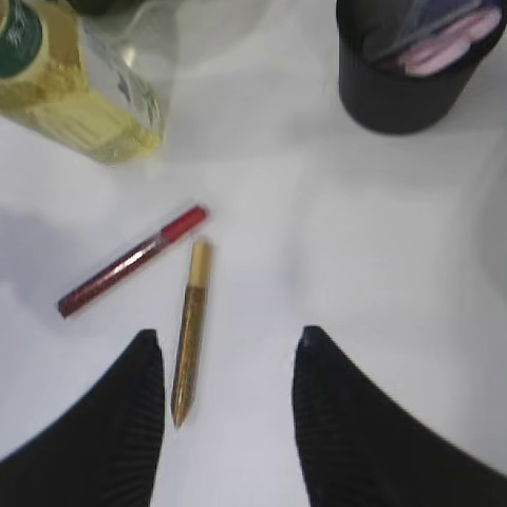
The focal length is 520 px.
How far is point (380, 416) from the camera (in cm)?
8.0
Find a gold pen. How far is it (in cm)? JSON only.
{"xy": [190, 326], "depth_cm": 35.4}
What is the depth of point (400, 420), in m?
0.080
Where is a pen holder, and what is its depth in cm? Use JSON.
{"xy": [415, 63], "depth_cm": 25.9}
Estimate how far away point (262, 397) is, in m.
0.349
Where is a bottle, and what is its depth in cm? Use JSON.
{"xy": [58, 90], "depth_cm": 26.9}
